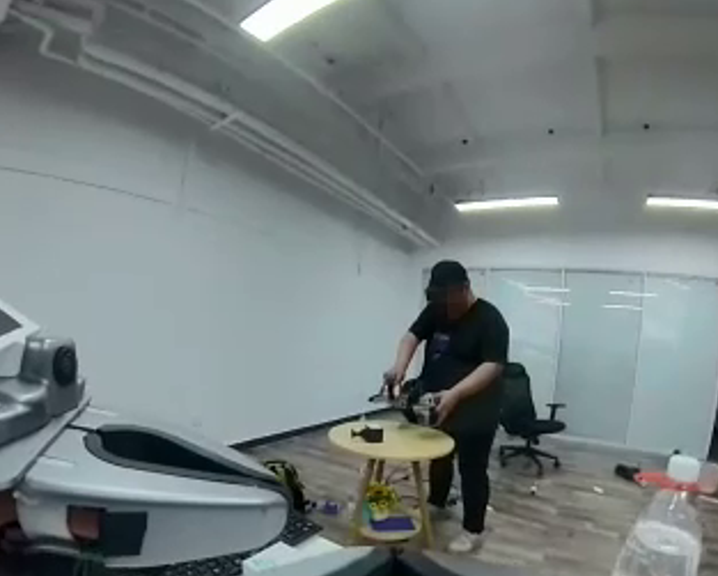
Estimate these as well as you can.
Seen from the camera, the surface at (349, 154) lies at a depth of 159 in.
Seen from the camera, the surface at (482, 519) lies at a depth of 61 in.
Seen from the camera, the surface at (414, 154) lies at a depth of 186 in.
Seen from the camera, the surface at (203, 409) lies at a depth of 106 in.
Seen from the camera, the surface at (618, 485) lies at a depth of 88 in.
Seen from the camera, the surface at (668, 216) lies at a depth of 143 in.
